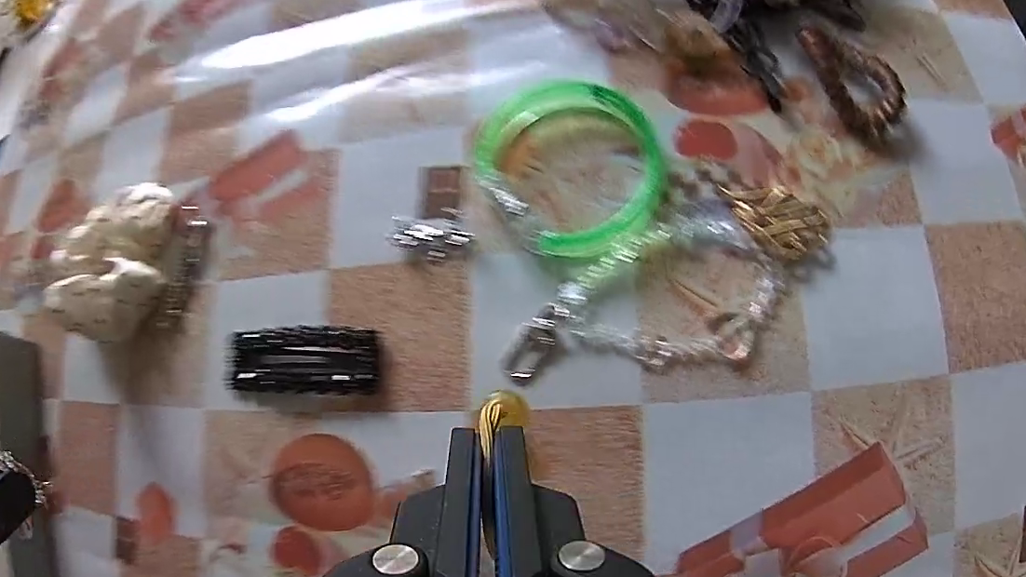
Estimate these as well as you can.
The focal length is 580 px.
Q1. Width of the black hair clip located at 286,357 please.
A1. Approximately 28 mm

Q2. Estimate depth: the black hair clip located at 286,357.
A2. Approximately 239 mm

